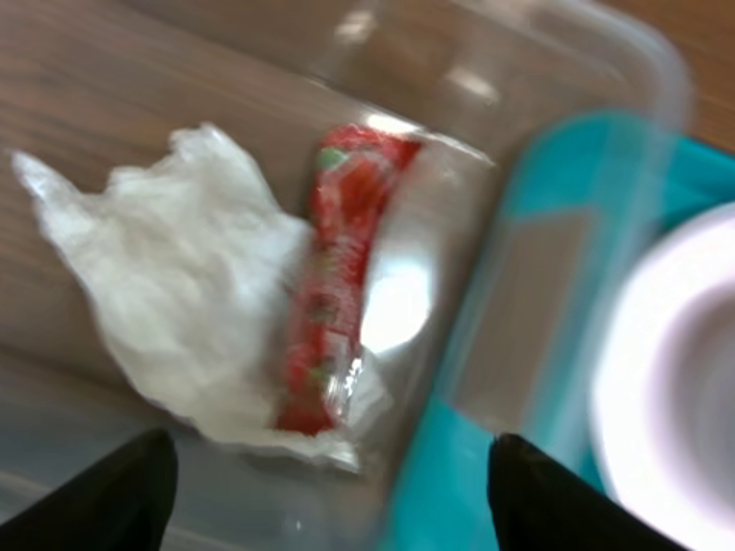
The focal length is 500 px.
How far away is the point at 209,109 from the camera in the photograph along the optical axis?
219mm

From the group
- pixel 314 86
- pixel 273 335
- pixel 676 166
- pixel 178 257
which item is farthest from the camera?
pixel 676 166

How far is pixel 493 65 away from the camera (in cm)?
24.1

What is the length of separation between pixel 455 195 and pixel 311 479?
14.6cm

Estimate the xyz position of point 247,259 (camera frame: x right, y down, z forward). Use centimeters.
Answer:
(-4.8, -0.6, 19.5)

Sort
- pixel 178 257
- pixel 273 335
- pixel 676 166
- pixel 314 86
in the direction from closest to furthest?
pixel 178 257, pixel 273 335, pixel 314 86, pixel 676 166

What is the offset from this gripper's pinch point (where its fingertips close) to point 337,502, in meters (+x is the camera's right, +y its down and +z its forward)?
(-0.006, 0.069, 0.128)

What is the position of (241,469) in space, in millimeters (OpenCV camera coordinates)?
(-56, 86, 217)

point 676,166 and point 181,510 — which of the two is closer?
point 181,510

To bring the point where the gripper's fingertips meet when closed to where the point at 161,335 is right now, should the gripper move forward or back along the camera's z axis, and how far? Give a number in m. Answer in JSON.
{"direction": "forward", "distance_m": 0.076}

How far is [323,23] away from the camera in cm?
22.9

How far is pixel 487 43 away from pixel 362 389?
173mm

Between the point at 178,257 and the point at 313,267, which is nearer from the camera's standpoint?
the point at 178,257

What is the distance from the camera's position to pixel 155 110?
21.5 cm

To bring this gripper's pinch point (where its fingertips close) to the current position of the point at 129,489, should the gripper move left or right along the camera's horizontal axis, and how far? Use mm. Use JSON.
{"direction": "left", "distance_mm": 28}

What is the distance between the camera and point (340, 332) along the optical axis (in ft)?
0.660

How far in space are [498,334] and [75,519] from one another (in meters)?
0.150

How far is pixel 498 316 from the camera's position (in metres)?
0.188

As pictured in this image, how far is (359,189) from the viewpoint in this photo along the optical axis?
212 mm

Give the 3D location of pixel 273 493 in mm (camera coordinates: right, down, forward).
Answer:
(-42, 98, 219)

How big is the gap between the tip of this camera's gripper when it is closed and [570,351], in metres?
0.081

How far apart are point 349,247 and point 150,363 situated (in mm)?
89

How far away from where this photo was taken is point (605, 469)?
228 mm

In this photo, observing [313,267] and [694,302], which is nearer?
[313,267]

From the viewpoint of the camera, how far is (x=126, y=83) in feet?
0.701

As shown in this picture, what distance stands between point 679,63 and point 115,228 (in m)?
0.278

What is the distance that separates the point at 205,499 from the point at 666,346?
0.227 metres
